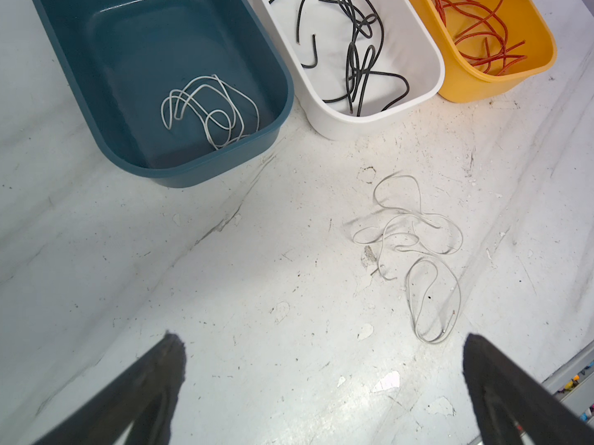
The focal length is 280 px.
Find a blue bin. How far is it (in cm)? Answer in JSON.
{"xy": [150, 20], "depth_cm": 31.5}
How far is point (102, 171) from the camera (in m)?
0.266
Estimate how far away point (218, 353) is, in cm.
24.3
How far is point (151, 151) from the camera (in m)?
0.274
